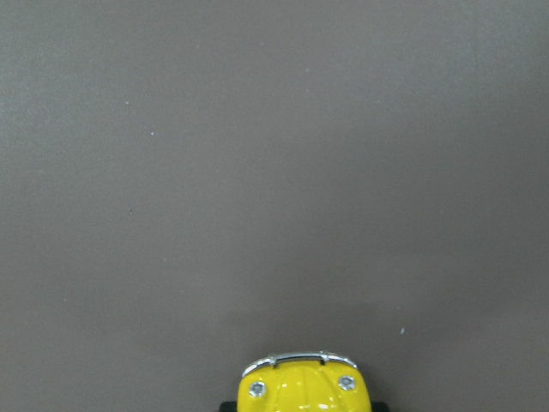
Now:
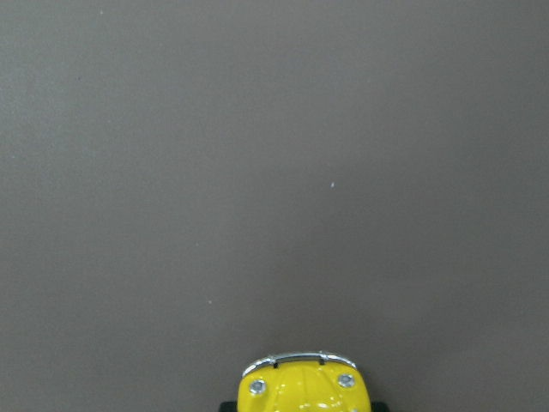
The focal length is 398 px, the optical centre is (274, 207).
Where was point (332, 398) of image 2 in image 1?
moved
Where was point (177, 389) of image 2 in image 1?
out of view
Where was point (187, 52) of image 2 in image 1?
[245, 178]
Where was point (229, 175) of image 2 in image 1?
[291, 316]
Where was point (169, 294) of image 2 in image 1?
out of view
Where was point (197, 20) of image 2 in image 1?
[255, 140]
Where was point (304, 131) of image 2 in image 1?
[371, 266]
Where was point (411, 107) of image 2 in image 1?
[484, 238]
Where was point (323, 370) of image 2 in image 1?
moved
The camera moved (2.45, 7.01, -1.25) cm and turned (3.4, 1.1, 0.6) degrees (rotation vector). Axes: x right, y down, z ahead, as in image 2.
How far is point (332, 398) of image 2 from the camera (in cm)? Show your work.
Same point in image 1: it moved, so can't triangulate
Depth by eye ≈ 13.2 cm
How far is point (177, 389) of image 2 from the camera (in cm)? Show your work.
Same point in image 1: out of view, so can't triangulate
Depth by eye ≈ 16.3 cm
